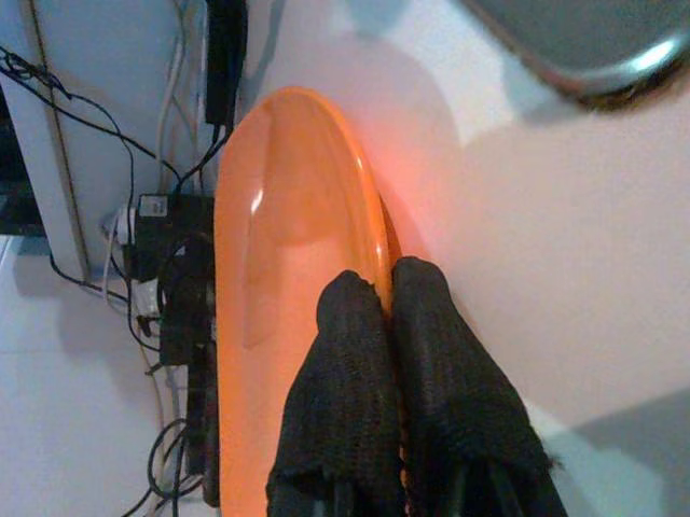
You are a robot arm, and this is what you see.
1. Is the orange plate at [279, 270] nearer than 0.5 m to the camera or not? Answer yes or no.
yes
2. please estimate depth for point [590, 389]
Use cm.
7.1 cm
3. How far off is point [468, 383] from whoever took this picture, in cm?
6.7 cm
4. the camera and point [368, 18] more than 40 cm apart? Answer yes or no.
no
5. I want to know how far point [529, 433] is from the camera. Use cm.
6.6 cm
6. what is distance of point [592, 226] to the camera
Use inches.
2.8 in
